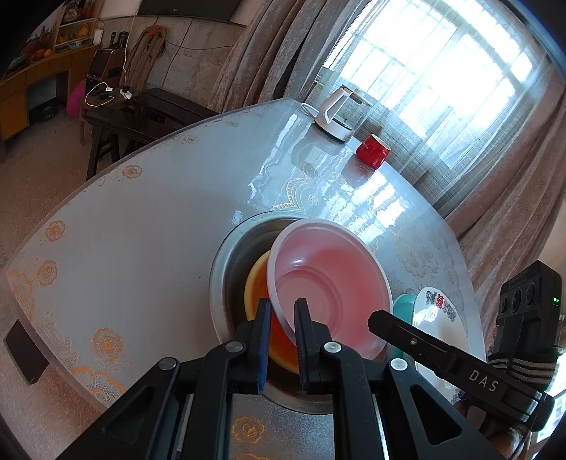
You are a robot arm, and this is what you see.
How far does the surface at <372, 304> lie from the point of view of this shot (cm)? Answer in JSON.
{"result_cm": 17.4}
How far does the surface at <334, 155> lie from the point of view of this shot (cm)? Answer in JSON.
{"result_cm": 51.3}
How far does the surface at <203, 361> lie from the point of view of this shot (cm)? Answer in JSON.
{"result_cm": 6.8}
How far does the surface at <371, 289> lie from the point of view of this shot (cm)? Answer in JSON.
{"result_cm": 17.9}
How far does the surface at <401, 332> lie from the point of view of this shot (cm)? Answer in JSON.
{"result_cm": 12.4}
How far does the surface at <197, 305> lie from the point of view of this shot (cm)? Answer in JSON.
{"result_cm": 16.9}
